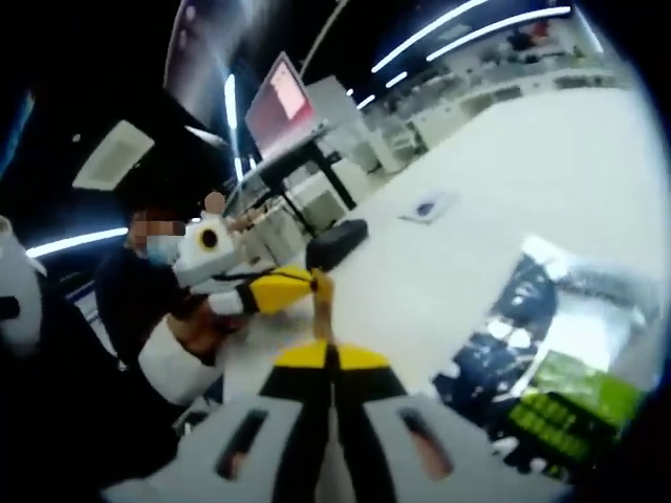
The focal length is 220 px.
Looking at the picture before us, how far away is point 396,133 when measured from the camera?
9.645ft

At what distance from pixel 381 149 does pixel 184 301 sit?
3.739 m

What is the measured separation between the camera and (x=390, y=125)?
2913mm

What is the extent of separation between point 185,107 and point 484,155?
3.413ft

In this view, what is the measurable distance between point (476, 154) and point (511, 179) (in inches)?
5.82

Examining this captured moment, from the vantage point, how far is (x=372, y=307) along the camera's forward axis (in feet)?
0.571

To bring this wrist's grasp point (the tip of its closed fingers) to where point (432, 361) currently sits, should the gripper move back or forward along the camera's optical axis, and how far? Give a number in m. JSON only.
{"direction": "back", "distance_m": 0.024}

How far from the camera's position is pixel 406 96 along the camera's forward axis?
368.6cm

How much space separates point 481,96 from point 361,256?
2.842 m

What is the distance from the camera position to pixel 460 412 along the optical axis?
0.219 feet

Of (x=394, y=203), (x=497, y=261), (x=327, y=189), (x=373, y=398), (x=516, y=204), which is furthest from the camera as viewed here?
(x=327, y=189)

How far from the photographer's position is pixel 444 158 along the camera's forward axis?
0.375 meters

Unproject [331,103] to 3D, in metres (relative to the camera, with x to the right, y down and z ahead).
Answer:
(-0.042, -3.053, 3.892)

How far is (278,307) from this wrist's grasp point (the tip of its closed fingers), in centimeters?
7.5

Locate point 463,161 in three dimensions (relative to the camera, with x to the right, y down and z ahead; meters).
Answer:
(0.220, -0.146, 0.304)

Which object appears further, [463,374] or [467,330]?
[467,330]

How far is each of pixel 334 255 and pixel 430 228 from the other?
0.119m

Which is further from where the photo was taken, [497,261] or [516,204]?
[516,204]

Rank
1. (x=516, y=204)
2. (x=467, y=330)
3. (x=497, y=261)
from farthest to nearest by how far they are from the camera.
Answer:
(x=516, y=204), (x=497, y=261), (x=467, y=330)

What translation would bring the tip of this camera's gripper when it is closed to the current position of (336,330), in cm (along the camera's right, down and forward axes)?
(-0.9, 1.4, 4.9)

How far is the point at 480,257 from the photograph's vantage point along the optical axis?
0.140m

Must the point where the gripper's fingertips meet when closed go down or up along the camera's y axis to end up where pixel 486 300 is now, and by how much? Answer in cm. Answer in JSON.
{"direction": "up", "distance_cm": 2.3}

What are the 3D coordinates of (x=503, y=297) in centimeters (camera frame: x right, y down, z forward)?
(10.0, 2.9, 9.9)

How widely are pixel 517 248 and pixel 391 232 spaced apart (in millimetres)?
158

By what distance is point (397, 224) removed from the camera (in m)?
0.270

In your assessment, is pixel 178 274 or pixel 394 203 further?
pixel 394 203

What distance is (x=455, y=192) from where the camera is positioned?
244 mm
